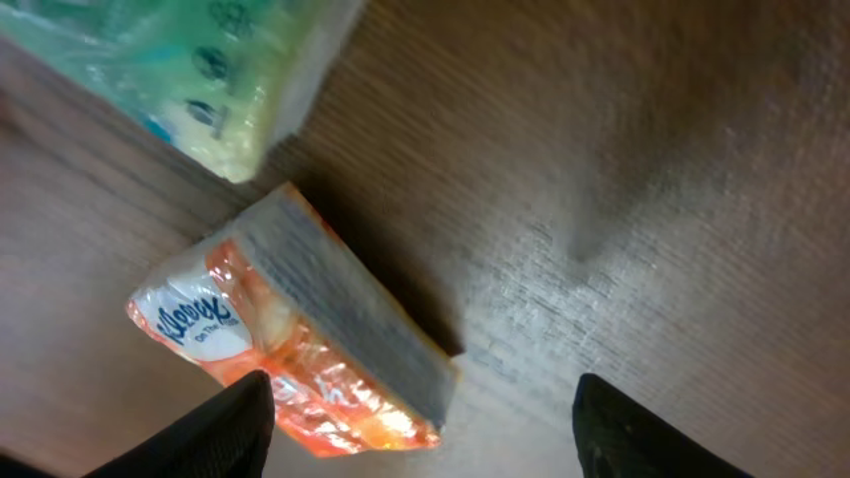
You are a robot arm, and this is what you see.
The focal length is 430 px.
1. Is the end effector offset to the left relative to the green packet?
No
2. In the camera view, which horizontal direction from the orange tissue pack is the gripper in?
right
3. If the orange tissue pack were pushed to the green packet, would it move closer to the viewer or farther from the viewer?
closer
